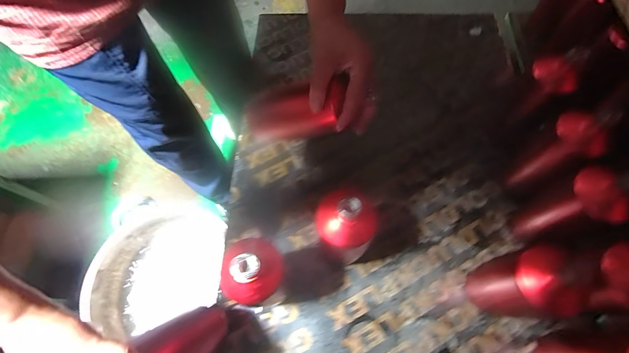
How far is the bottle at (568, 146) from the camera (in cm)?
49.9
